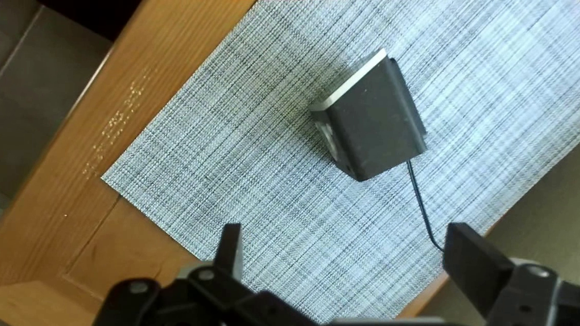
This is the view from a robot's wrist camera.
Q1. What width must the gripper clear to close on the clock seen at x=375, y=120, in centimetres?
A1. I'd say 7.2 cm.

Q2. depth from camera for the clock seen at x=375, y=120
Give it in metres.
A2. 0.275 m or so.

